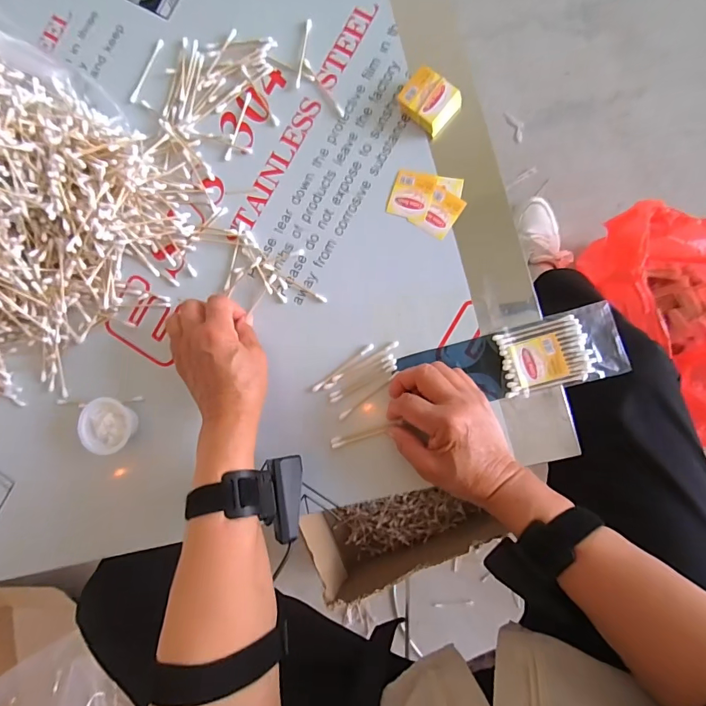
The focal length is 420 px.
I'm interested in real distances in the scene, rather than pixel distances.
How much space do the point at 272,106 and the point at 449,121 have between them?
0.182 metres

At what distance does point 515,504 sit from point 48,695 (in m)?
0.968

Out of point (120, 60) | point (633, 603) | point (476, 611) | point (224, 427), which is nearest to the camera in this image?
point (633, 603)

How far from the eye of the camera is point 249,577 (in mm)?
302

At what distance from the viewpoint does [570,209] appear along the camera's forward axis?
2.704 ft

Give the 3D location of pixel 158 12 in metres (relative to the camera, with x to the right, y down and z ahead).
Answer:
(-0.211, -0.370, 0.461)

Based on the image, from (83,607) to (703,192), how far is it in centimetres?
113.1

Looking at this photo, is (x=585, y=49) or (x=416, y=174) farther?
(x=585, y=49)

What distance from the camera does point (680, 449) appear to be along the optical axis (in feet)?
1.139

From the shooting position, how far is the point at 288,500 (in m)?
0.364

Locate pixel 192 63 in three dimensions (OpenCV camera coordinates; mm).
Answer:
(-168, -304, 446)

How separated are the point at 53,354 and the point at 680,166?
105.9 centimetres

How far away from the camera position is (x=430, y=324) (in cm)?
40.6

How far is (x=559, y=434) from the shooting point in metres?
0.384

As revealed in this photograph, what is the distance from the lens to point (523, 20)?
85.0 centimetres

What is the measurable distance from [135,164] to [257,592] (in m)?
0.397

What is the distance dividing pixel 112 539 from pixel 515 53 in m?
1.093

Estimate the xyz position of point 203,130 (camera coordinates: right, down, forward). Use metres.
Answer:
(-0.156, -0.231, 0.441)

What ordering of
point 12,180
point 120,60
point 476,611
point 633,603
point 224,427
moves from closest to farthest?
point 633,603
point 224,427
point 12,180
point 120,60
point 476,611

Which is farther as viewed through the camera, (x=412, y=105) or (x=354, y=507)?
(x=354, y=507)

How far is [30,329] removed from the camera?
1.450 ft

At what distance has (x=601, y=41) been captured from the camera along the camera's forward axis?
83.8cm
